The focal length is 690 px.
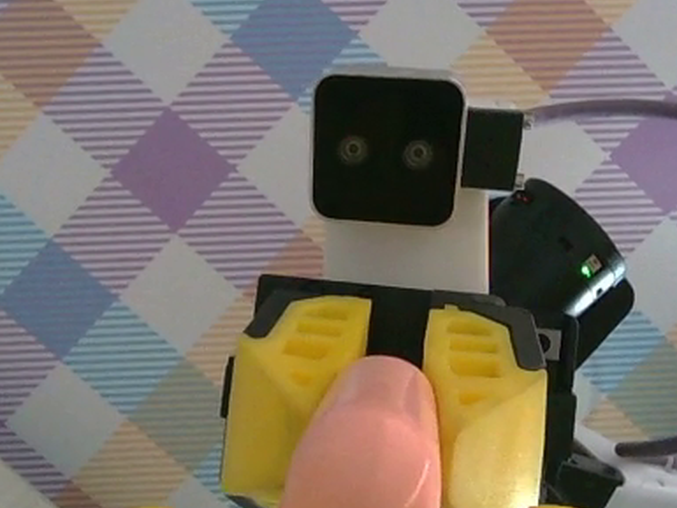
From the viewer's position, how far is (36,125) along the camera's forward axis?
2.237 ft

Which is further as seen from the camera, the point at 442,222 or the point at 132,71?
the point at 132,71

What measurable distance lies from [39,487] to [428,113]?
2.209ft

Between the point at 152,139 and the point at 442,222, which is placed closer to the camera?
the point at 442,222

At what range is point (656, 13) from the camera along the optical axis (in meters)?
0.68

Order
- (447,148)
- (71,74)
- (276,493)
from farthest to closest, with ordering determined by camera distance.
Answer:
(71,74) → (447,148) → (276,493)

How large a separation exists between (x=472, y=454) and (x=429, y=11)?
24.75 inches

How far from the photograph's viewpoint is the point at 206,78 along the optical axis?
682 millimetres

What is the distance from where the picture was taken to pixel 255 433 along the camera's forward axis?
0.13m

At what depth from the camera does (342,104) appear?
18.7cm

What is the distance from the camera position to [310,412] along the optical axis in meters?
0.12

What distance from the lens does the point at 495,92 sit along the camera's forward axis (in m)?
0.69

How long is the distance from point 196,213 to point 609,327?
0.48m

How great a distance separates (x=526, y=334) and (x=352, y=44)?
567 mm

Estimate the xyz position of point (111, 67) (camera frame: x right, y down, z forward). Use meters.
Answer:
(-0.220, -0.181, 0.680)

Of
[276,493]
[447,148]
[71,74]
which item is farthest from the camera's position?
[71,74]

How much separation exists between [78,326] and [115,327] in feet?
0.12

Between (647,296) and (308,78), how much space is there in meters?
0.41

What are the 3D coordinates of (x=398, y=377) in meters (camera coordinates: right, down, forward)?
(0.010, 0.021, 0.116)

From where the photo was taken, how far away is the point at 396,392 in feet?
0.36

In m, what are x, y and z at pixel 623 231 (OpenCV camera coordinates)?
(0.290, -0.023, 0.699)

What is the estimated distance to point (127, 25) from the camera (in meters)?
0.68

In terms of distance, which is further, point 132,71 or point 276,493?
point 132,71
